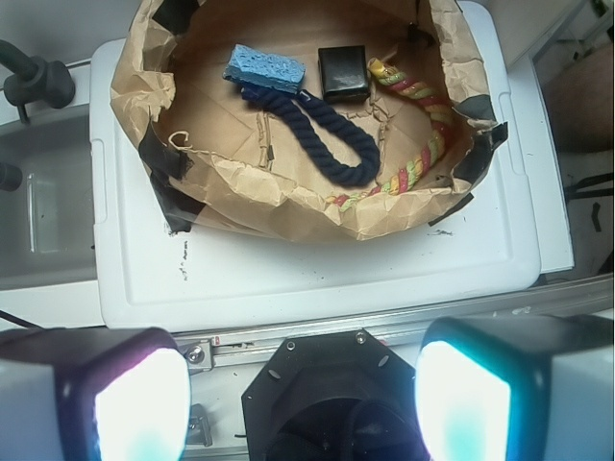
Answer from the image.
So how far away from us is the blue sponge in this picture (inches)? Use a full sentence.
The range from the camera to the blue sponge is 11.4 inches.
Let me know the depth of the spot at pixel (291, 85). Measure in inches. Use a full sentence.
The image puts the spot at pixel (291, 85) at a depth of 11.5 inches.
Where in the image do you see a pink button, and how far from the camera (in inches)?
This photo doesn't show any pink button.
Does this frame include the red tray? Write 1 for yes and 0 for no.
0
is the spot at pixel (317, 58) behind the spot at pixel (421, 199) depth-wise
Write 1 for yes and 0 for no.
1
